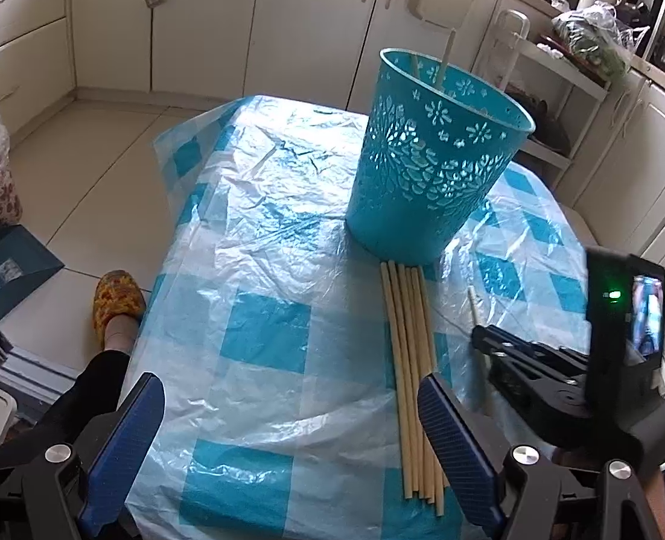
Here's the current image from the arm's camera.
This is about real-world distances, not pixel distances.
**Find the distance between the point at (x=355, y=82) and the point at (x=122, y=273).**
0.965 meters.

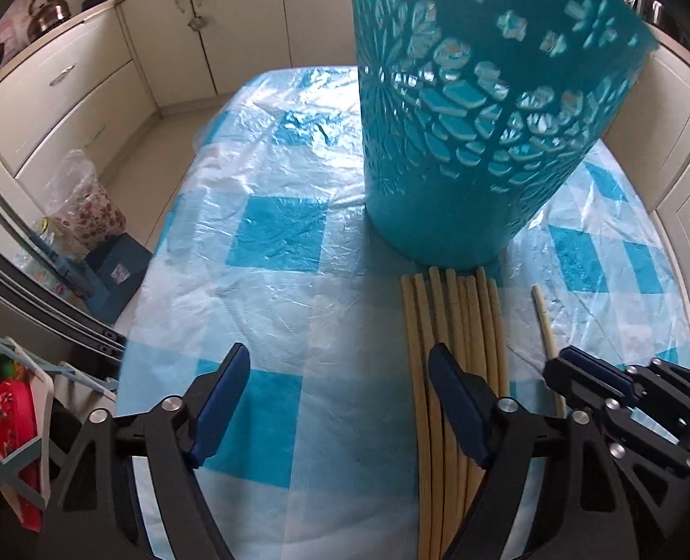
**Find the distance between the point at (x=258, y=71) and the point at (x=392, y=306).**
1.193 meters.

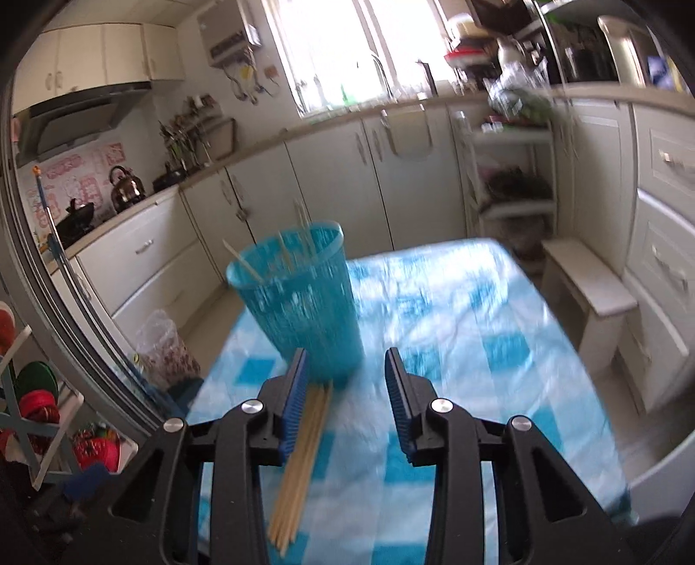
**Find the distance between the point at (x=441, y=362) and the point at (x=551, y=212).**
0.968 meters.

